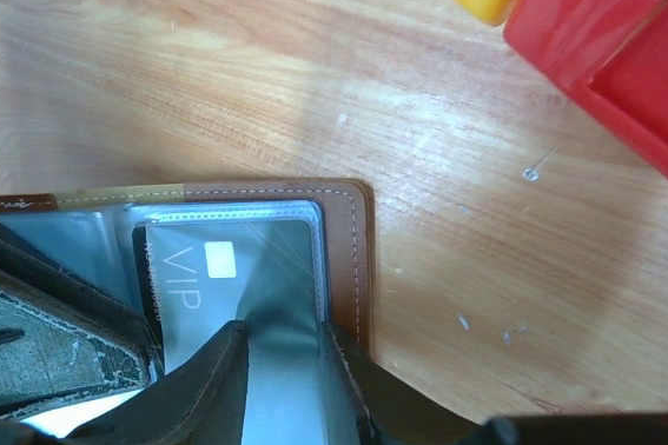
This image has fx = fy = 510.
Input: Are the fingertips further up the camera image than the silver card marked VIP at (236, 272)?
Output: no
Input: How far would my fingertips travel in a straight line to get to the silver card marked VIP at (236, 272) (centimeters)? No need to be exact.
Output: 2
